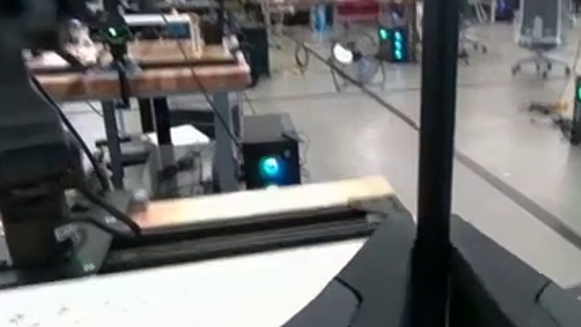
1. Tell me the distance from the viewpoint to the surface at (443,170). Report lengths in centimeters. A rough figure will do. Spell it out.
nine centimetres
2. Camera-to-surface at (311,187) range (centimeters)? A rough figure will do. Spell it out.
seventy-one centimetres
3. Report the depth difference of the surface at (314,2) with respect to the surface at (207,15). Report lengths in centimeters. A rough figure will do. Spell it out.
three hundred nine centimetres
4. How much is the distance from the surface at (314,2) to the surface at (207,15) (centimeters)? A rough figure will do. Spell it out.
three hundred thirty-one centimetres
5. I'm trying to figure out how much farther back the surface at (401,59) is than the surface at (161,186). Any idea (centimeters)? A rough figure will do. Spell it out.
three hundred twenty-three centimetres
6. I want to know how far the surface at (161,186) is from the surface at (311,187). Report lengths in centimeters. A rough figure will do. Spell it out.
one hundred eighty-seven centimetres
